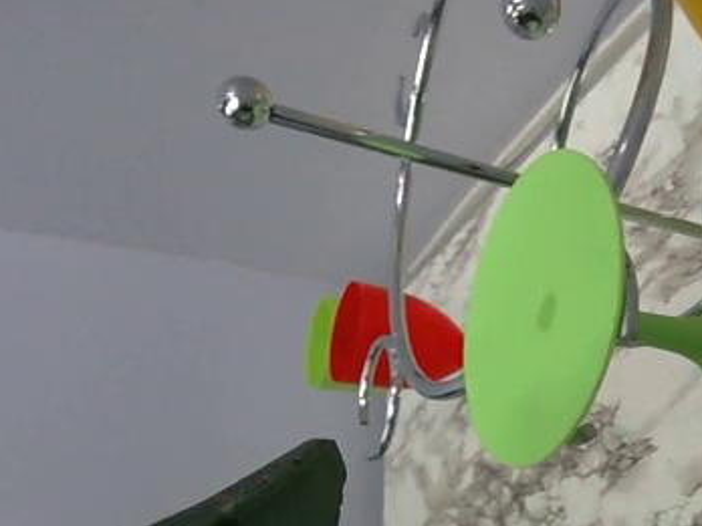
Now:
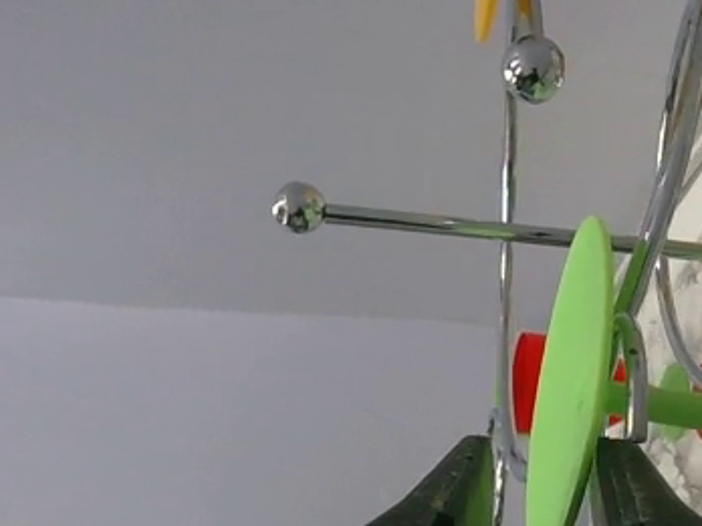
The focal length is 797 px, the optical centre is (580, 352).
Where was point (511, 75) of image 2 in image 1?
[511, 10]
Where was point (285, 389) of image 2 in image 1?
[49, 323]
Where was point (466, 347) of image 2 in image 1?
[265, 297]
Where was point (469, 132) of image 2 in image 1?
[306, 69]
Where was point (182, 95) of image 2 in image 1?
out of view
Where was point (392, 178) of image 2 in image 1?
[211, 104]
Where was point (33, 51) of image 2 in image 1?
out of view
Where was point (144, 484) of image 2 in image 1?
out of view
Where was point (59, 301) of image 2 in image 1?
out of view
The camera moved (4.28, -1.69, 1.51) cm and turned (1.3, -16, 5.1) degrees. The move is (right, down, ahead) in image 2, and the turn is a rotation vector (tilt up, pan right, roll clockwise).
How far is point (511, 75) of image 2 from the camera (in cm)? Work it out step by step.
Match in image 1: (511, 10)
Lens distortion: small
Corrected for the turn = (511, 10) rotated by (-1.3, 16, -5.1) degrees = (705, 26)
Shift in x = 705 - 511 = 194 px
Pixels from centre = 705 - 580 = 125 px
Depth = (focal length * move right - pixels from centre * move ahead) / shift = (797 * 4.28 - 125 * 1.51) / 194 = (3411.16 - 188.75) / 194 = 3222.41 / 194 = 16.6 cm
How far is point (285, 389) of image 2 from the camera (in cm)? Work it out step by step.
Match in image 1: (49, 323)
Lens distortion: too large to triangulate
Depth ≈ 101.0 cm
